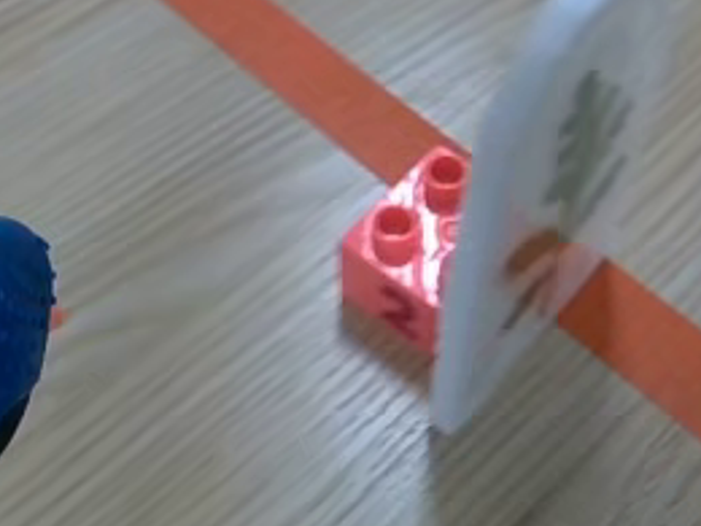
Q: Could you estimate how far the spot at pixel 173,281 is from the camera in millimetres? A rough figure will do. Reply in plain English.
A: The camera depth at the spot at pixel 173,281 is 218 millimetres.
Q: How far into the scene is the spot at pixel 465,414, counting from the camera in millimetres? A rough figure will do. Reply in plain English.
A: The estimated depth of the spot at pixel 465,414 from the camera is 196 millimetres.
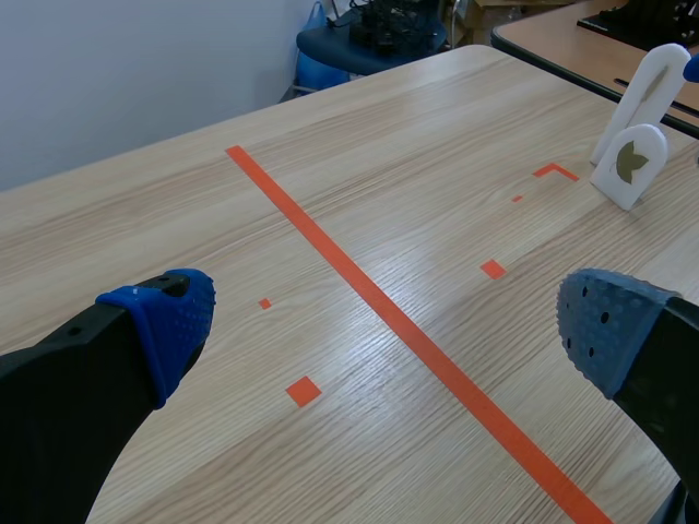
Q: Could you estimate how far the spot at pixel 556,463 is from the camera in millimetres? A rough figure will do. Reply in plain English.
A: The camera depth at the spot at pixel 556,463 is 296 millimetres.
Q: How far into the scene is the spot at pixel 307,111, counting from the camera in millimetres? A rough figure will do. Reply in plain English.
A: The estimated depth of the spot at pixel 307,111 from the camera is 593 millimetres.
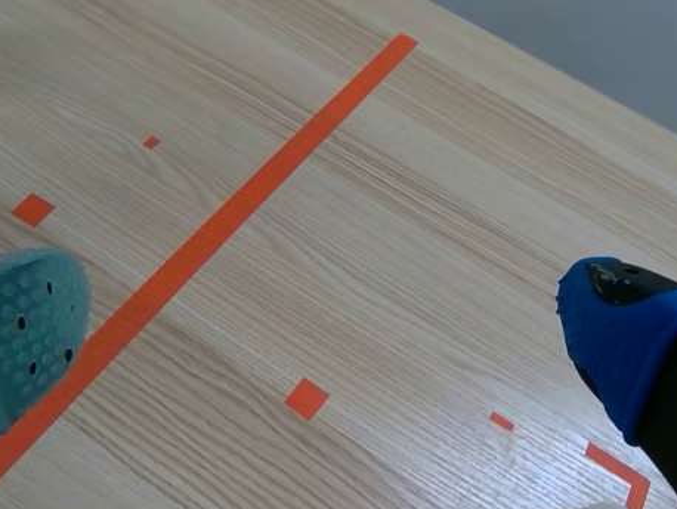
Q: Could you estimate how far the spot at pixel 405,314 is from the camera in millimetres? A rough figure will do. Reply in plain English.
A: The camera depth at the spot at pixel 405,314 is 378 millimetres.
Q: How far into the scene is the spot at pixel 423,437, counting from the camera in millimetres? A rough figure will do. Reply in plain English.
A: The estimated depth of the spot at pixel 423,437 from the camera is 339 millimetres.
